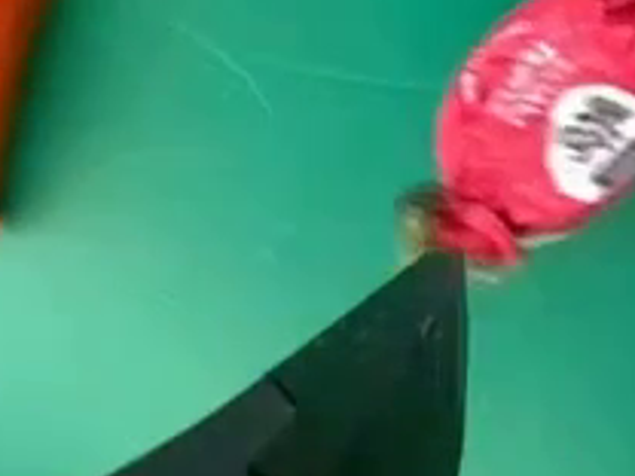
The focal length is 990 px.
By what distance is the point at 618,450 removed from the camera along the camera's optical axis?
176mm

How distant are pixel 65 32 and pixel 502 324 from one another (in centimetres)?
9.6

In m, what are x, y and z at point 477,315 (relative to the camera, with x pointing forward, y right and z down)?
(0.178, 0.029, 0.014)

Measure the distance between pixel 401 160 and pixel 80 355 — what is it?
83 millimetres

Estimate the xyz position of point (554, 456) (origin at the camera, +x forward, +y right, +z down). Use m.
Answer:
(0.181, 0.043, 0.040)

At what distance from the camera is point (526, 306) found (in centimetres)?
17.3

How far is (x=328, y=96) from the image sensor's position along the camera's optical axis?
17.5 centimetres

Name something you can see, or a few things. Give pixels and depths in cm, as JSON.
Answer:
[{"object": "round red sweet", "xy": [572, 108], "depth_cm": 13.8}]

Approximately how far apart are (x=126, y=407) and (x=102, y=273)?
2.9 centimetres

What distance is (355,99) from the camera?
0.17 meters

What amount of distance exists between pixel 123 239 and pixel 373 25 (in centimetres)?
6.8

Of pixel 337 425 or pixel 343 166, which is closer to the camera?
pixel 337 425

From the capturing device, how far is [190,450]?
0.224 feet

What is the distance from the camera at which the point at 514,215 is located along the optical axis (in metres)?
0.15

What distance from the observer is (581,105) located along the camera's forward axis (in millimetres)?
137

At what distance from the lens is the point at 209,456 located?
0.220 feet

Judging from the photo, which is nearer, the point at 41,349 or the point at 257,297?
the point at 257,297

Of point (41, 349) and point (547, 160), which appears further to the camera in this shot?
point (41, 349)
